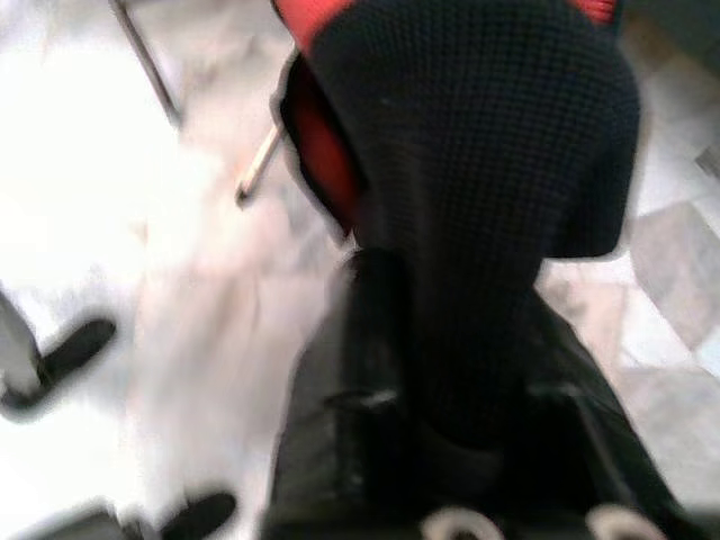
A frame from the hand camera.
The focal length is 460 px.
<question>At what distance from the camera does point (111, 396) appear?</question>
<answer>It's 0.728 m away.</answer>
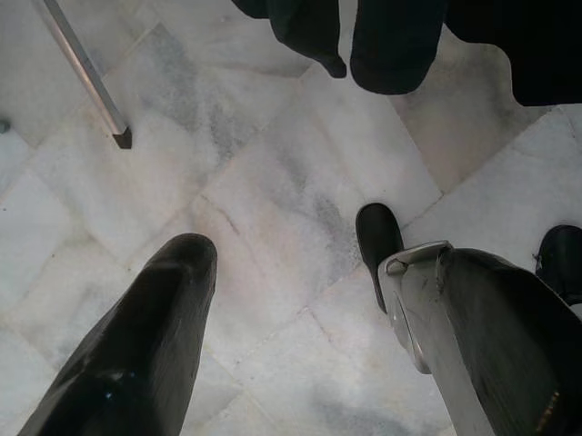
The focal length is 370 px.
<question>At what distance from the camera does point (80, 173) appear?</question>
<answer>It's 0.701 m away.</answer>
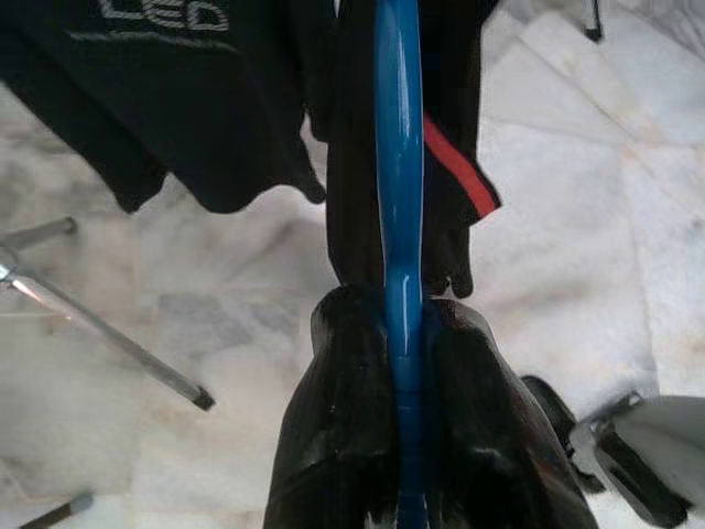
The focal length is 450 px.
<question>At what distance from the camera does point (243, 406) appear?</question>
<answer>It's 0.792 m away.</answer>
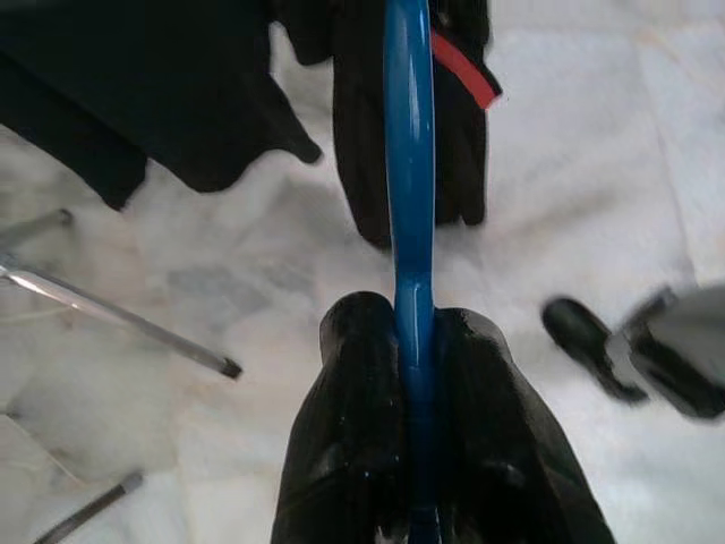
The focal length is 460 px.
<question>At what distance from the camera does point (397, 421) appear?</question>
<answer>It's 0.063 m away.</answer>
